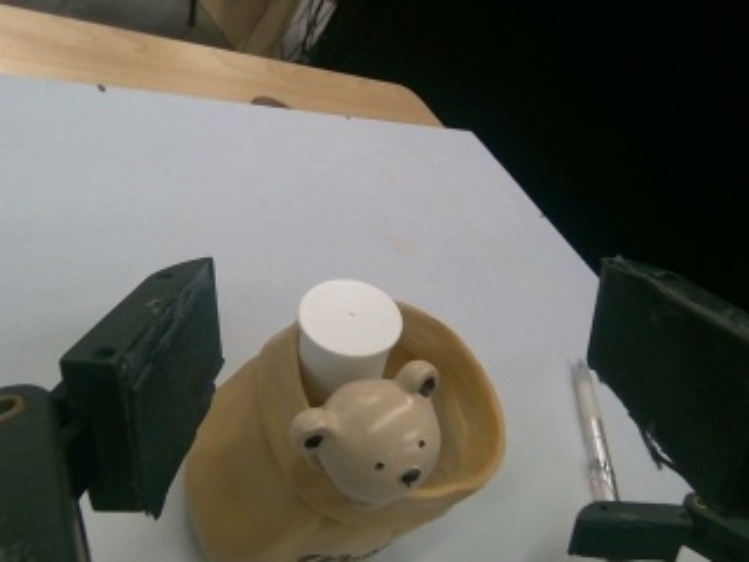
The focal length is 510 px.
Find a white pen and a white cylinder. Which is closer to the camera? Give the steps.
White pen: at (600, 462), depth ≈ 30.1 cm
White cylinder: at (347, 312), depth ≈ 13.0 cm
Comparison: 13.0 < 30.1
Closer: white cylinder
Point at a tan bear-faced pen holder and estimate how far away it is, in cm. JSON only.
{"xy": [272, 511], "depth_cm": 13.7}
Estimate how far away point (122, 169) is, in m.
0.253
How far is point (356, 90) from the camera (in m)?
0.525
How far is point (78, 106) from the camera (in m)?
0.265
